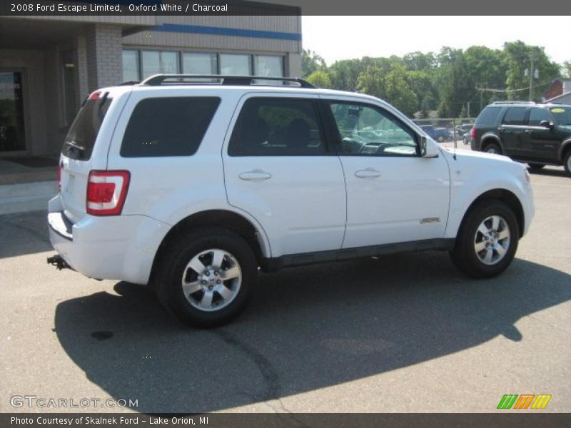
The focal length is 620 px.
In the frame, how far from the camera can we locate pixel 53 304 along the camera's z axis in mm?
5672

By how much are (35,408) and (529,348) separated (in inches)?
137

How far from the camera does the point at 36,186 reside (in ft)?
38.7

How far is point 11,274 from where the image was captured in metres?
6.67

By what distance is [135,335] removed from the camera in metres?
4.92

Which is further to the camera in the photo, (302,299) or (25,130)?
(25,130)

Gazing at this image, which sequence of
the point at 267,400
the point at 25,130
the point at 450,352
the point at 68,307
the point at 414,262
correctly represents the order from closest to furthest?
the point at 267,400 < the point at 450,352 < the point at 68,307 < the point at 414,262 < the point at 25,130

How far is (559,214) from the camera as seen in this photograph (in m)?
10.2

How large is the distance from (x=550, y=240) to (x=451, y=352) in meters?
4.40

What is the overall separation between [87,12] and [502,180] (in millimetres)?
9597

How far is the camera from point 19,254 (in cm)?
763

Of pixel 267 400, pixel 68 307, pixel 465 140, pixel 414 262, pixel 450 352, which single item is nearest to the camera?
pixel 267 400

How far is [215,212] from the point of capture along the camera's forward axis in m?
5.00

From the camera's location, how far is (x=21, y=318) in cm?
527

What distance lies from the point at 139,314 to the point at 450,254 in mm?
3203

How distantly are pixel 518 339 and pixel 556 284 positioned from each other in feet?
5.58

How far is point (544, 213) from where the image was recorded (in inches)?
406

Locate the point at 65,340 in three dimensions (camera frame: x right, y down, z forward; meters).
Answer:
(-1.72, 0.99, 4.80)

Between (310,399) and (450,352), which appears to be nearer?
(310,399)

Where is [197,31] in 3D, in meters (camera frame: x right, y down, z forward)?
(-2.54, -5.25, 17.75)

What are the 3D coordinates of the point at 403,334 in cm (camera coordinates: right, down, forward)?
(94, 96, 490)

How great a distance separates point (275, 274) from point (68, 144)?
2.60 meters

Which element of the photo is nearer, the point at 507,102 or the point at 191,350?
the point at 191,350
